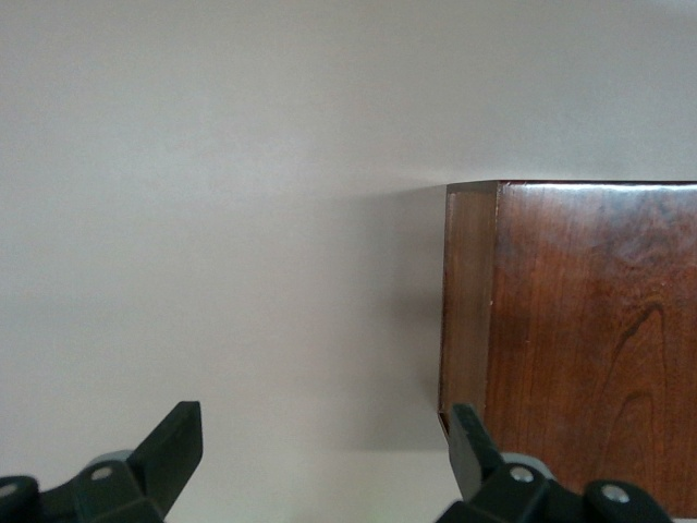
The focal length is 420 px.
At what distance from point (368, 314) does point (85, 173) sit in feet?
1.483

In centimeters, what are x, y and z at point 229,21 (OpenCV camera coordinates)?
(-16.4, -32.8, 56.1)

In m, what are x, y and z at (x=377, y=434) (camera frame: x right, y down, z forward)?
(0.040, 0.263, 0.658)

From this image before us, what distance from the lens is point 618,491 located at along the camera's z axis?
97 mm

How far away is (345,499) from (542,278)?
1.634 feet

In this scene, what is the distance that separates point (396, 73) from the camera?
57.0 cm

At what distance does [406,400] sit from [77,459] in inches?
20.93

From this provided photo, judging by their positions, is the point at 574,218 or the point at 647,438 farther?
the point at 647,438

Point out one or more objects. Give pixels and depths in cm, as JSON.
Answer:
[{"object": "box", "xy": [577, 327], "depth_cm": 40.5}]

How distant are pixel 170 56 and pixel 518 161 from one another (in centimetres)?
50.0

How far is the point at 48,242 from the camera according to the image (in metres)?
0.611

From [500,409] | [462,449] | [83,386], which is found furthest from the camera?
[83,386]

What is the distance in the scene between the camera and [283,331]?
631mm

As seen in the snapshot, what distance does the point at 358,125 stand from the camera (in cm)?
58.2

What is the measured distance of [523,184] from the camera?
1.267 ft

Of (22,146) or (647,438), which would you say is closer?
(647,438)

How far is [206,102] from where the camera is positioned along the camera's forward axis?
22.75 inches

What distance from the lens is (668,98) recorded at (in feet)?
1.880
